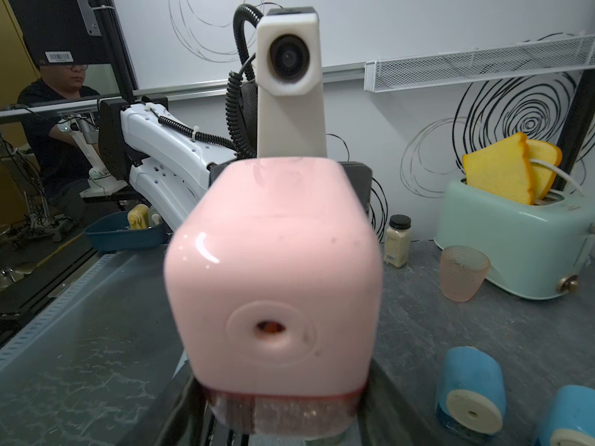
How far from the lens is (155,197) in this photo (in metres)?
0.37

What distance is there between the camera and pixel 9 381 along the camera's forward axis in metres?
0.39

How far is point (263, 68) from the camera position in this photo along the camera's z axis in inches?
5.05

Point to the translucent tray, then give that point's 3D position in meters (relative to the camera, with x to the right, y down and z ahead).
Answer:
[280, 411], at (-0.005, 0.052, 0.074)

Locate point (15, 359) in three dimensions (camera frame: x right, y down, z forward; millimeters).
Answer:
(-517, 234, 420)

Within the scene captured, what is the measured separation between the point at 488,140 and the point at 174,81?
0.77 m

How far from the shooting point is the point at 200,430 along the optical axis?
80 mm

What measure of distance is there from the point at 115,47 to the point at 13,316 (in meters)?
0.58

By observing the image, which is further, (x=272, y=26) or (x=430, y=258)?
(x=430, y=258)

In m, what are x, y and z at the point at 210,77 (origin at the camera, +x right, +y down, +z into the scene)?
(-0.204, -0.315, 0.567)

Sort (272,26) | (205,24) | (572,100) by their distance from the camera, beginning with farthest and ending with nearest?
(572,100)
(205,24)
(272,26)

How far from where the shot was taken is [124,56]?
1.748ft

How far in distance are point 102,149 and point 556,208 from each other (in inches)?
28.80

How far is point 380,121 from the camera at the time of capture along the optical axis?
0.62 metres

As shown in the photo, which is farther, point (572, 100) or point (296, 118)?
point (572, 100)

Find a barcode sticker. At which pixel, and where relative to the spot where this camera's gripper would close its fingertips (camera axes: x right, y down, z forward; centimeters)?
(60, 57), offset (-58.0, -43.0, 47.6)

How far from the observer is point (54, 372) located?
0.40 meters

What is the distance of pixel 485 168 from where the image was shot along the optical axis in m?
0.53

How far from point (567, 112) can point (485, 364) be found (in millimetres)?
639
